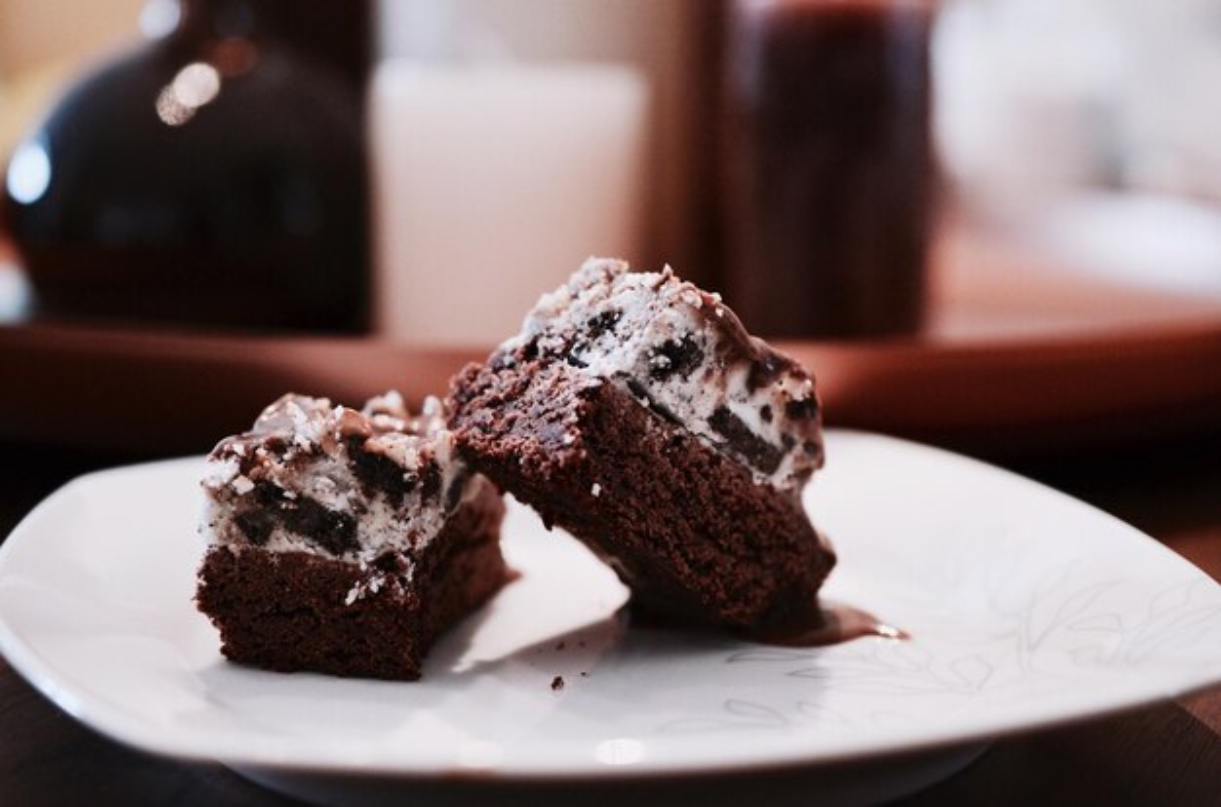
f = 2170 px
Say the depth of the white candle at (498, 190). 52.9 cm.
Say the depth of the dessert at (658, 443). 34.3 cm.
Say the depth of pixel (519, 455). 33.6 cm.
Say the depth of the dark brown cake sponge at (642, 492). 34.2 cm.
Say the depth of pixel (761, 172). 50.8 cm.
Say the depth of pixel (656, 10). 55.0 cm.
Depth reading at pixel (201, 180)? 50.6 cm.
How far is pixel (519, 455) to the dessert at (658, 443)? 2.3 cm.
